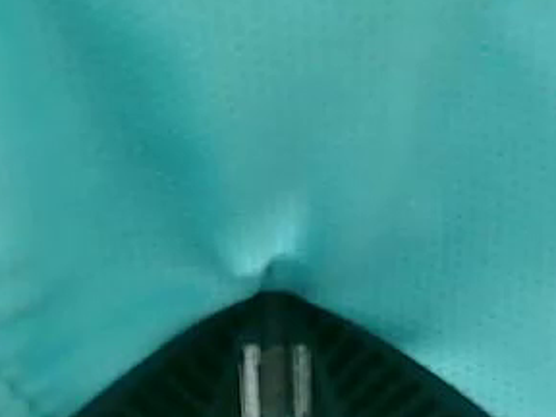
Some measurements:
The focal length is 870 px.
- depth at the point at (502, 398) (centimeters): 13.9
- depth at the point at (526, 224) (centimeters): 12.9
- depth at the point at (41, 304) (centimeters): 12.9
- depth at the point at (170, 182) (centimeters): 12.4
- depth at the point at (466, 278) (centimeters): 13.3
